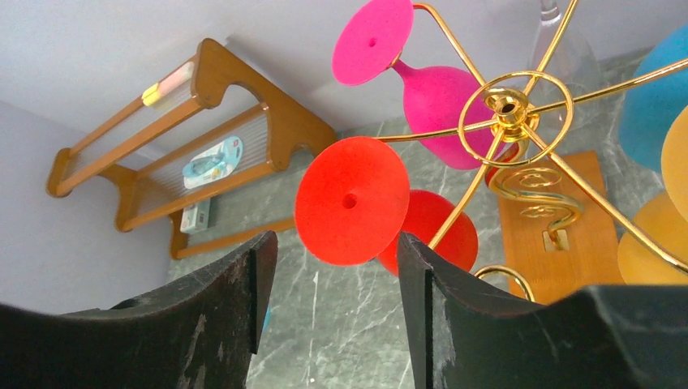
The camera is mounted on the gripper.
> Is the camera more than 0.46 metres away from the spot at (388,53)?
no
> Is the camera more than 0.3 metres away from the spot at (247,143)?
yes
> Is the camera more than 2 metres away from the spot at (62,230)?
no
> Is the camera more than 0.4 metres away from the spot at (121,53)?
yes
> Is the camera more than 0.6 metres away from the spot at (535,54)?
no
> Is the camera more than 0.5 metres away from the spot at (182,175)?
yes
